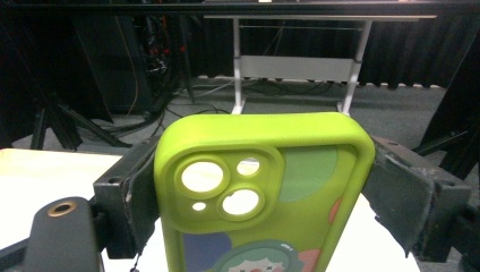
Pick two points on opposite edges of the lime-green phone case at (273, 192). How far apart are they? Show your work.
True size ≈ 6.8 cm
Edge pixels: (158, 194), (360, 191)
Apparent size = sqrt((360 - 158)^2 + (194 - 191)^2) = 202 px
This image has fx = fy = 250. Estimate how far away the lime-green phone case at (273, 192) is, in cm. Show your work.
Depth = focal length * true size / apparent size = 250 * 6.8 / 202 = 8.4 cm
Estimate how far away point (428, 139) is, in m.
1.299
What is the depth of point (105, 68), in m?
1.439
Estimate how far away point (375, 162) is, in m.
0.084
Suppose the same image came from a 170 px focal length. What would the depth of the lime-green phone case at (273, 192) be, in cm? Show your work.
Depth = focal length * true size / apparent size = 170 * 6.8 / 202 = 5.7 cm
